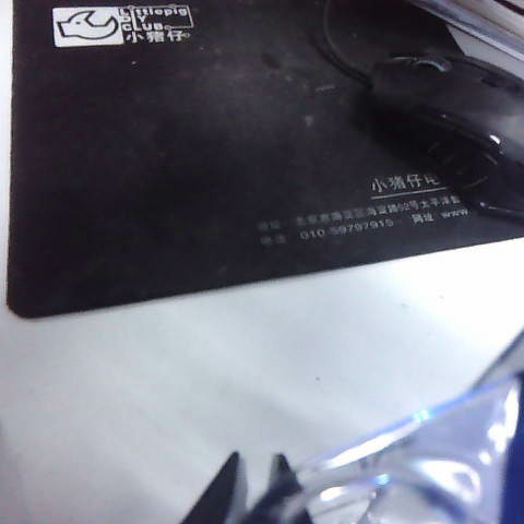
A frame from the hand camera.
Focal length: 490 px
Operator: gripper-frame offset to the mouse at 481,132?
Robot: The gripper should go 8.6 cm to the right, 2.3 cm up and 16.0 cm forward.
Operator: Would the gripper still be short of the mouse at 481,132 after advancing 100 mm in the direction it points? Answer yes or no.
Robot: yes
